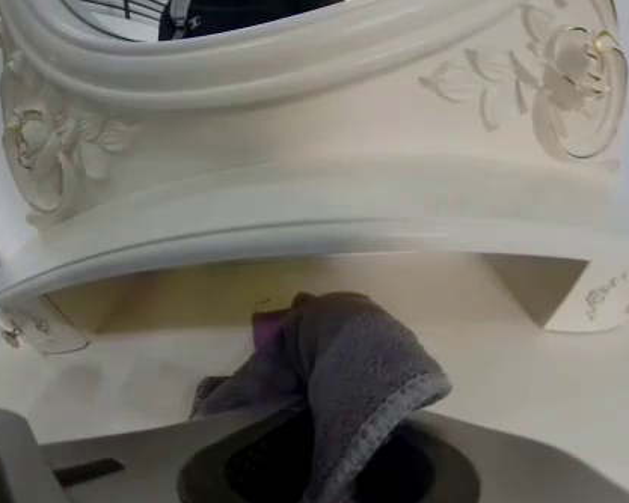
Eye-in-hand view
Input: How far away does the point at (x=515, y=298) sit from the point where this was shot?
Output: 5.4 in
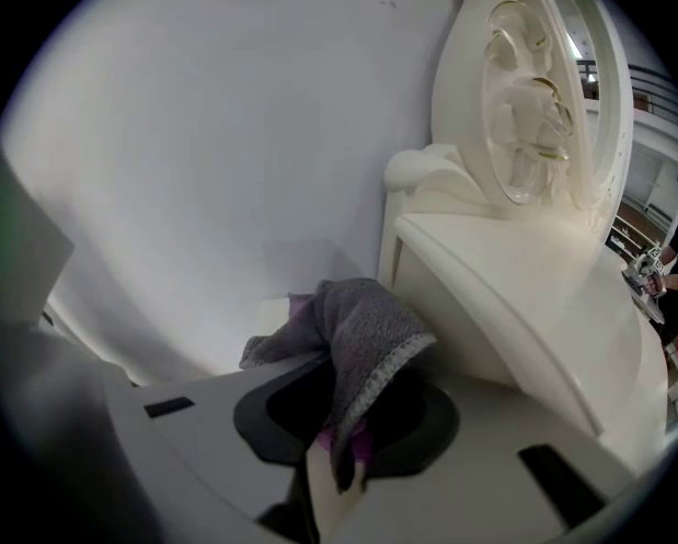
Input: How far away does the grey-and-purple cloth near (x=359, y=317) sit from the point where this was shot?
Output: 3.5 in
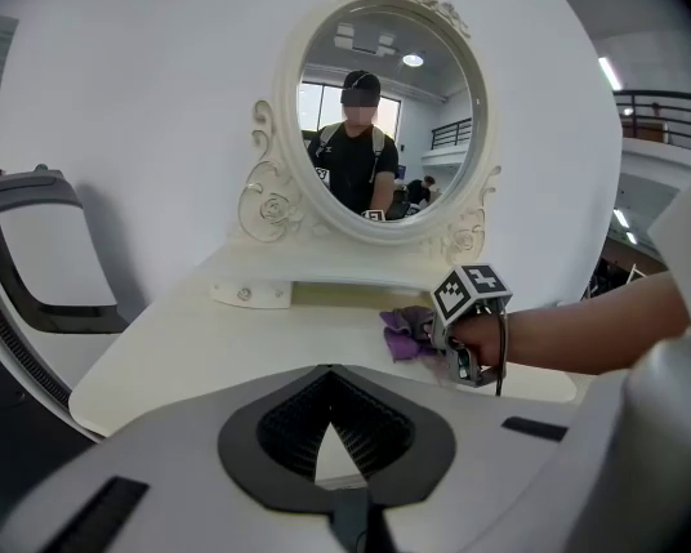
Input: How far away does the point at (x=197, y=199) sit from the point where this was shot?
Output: 15.2 in
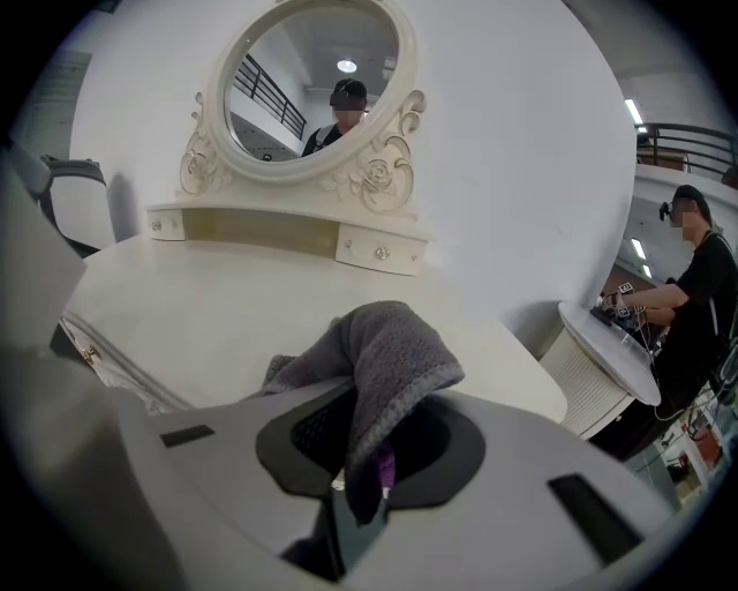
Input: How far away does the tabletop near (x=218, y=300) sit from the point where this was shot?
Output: 6.8 in
